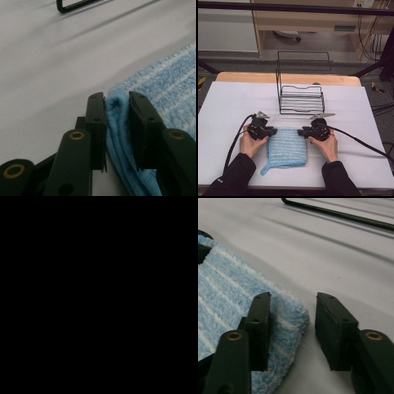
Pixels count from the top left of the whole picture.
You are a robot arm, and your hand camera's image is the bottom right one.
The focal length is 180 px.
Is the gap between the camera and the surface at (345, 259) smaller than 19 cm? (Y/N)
Y.
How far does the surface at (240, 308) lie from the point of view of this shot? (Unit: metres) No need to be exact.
Maybe 0.10 m.
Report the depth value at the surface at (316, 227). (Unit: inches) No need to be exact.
Approximately 6 in.
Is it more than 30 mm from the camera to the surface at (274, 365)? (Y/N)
Y.
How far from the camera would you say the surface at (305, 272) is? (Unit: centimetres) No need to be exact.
About 14 cm.
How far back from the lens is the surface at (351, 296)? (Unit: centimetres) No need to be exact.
That's 12 cm.
